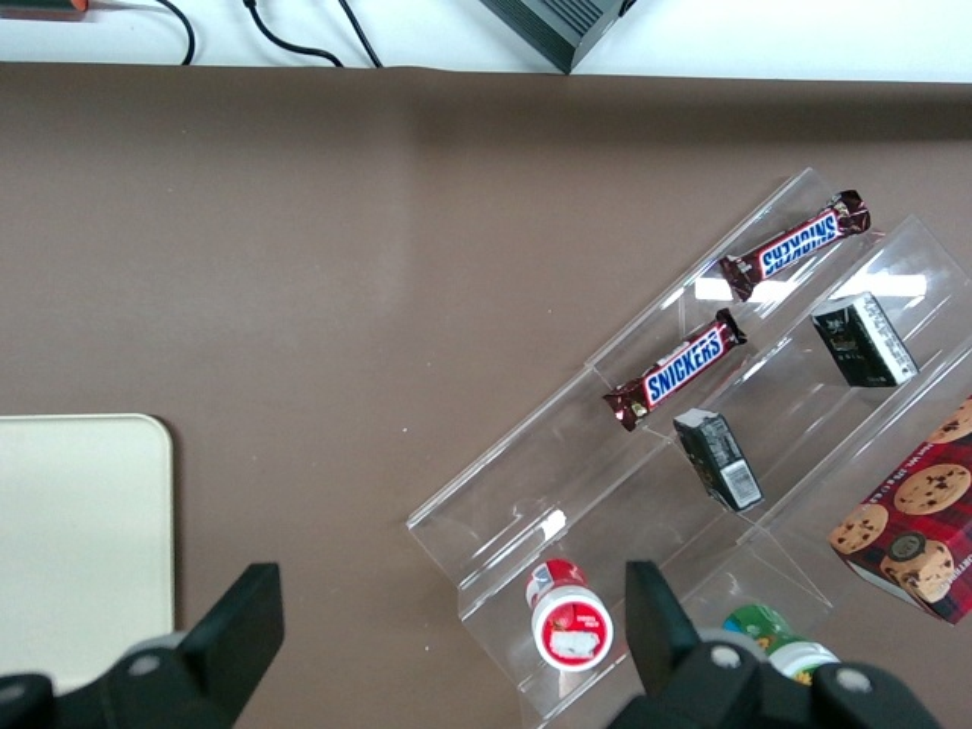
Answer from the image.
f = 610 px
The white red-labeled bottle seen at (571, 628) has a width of five centimetres.
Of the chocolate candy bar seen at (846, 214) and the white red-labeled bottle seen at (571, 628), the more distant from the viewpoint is the chocolate candy bar.
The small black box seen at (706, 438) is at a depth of forty-four centimetres.
